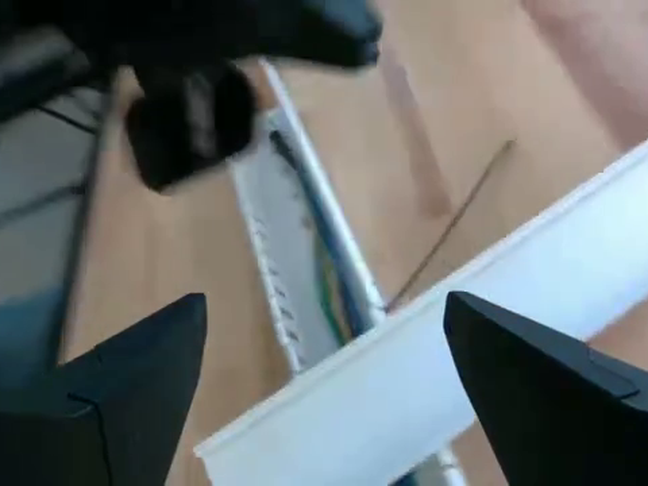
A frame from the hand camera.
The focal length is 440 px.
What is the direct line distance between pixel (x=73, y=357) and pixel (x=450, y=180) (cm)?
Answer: 28.6 cm.
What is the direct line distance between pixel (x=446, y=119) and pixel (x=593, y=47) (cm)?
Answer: 9.8 cm.
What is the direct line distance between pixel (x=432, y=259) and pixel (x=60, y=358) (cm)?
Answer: 27.1 cm.
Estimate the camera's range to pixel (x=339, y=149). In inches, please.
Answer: 12.2 in.
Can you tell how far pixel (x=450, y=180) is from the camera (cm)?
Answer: 27.1 cm.
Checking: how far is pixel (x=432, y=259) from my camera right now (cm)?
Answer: 25.1 cm.
